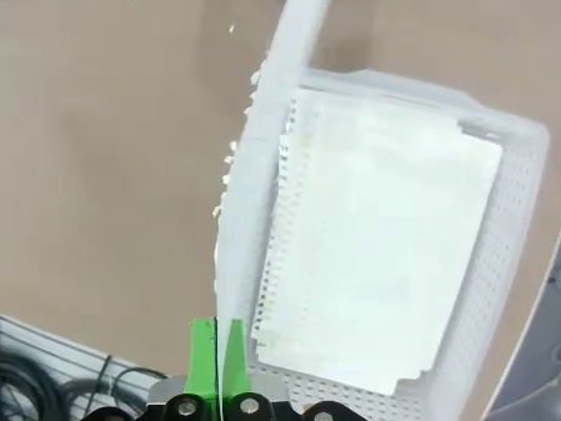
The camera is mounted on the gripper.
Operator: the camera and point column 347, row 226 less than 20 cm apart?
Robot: no
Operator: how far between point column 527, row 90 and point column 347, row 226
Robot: Roughly 20.6 cm.
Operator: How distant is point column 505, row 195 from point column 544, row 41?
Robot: They're about 14.9 cm apart.
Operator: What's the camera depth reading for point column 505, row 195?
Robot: Depth: 34.3 cm.
